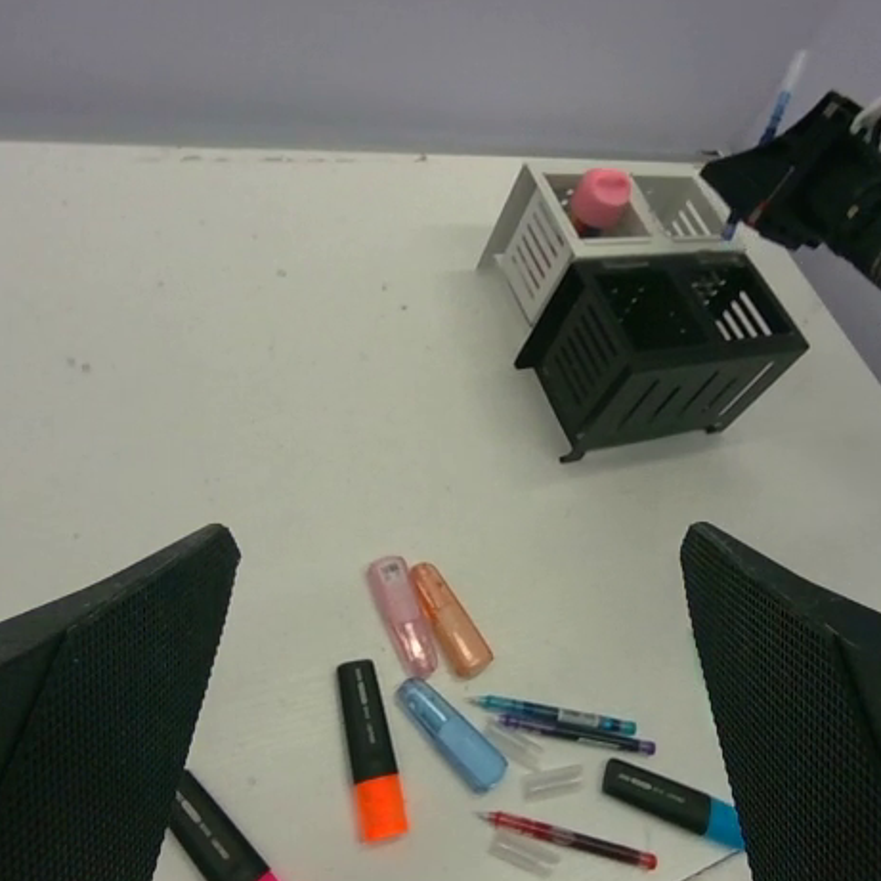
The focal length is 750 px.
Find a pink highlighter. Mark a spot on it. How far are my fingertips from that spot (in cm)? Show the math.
Where the fingertips would meet: pixel (450, 576), depth ≈ 14.8 cm
Pink highlighter: pixel (396, 601), depth ≈ 50.5 cm
Ahead = object depth - fingertip depth = 50.5 - 14.8 = 35.7 cm
Right of the fingertips ≈ -5.6 cm
Down from the fingertips ≈ 7.6 cm
Total distance = sqrt(ahead^2 + right^2 + down^2) = sqrt(35.7^2 + (-5.6)^2 + 7.6^2) = 36.9 cm
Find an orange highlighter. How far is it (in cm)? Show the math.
Position in the image: (461, 639)
Edges: (422, 562), (478, 673)
Apparent size = sqrt((478 - 422)^2 + (673 - 562)^2) = 124 px
Physical size ≈ 8.6 cm
Depth = focal length * physical size / apparent size = 750 * 8.6 / 124 = 52.0 cm
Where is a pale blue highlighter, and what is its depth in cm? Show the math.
Position in the image: (465, 748)
Edges: (401, 686), (498, 783)
Apparent size = sqrt((498 - 401)^2 + (783 - 686)^2) = 137 px
Physical size ≈ 8.6 cm
Depth = focal length * physical size / apparent size = 750 * 8.6 / 137 = 47.1 cm
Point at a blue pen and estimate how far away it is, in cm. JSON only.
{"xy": [799, 56], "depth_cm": 92.6}
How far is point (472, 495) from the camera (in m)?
0.59
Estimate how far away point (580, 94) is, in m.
0.86
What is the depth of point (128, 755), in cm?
10.6
